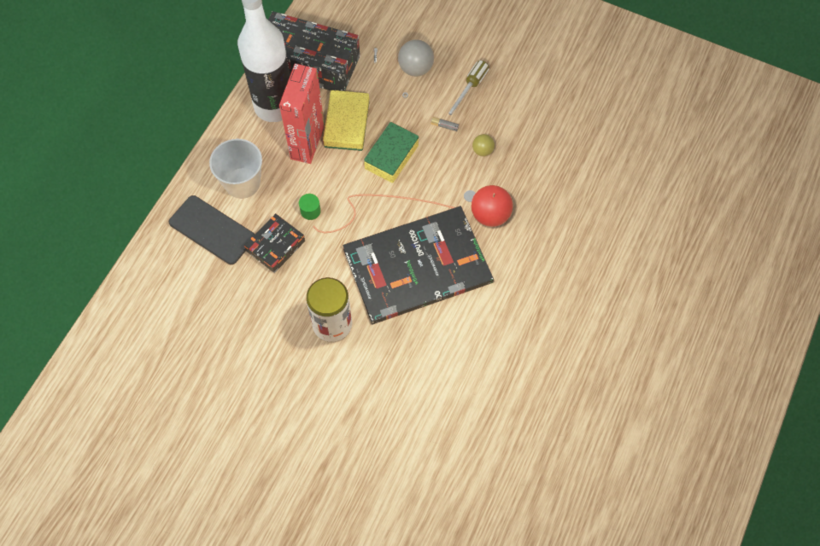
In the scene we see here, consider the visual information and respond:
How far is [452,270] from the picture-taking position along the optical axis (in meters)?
1.626

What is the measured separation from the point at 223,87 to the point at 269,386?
1.263 meters

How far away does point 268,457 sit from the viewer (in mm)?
1512

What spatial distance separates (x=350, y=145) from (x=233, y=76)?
1000 millimetres

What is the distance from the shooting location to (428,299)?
1.604 m

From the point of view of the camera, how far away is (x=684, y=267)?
5.411 feet

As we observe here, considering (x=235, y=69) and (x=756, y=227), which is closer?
(x=756, y=227)

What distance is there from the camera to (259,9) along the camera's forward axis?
1.520m

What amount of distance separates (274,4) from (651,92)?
1.296m

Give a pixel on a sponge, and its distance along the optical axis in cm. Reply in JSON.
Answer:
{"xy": [346, 120], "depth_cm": 173.4}

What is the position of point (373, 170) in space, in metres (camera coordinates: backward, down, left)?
(-1.707, -0.182, 0.064)

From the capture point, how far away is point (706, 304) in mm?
1622

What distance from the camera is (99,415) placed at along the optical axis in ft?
5.047

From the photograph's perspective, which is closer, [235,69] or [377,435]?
[377,435]

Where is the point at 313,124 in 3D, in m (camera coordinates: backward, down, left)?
(-1.677, -0.257, 0.167)

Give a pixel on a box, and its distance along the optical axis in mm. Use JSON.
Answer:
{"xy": [274, 243], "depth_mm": 1633}

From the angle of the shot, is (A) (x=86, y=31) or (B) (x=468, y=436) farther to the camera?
(A) (x=86, y=31)

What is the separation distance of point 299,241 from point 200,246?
0.570 ft

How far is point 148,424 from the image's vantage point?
1533 millimetres
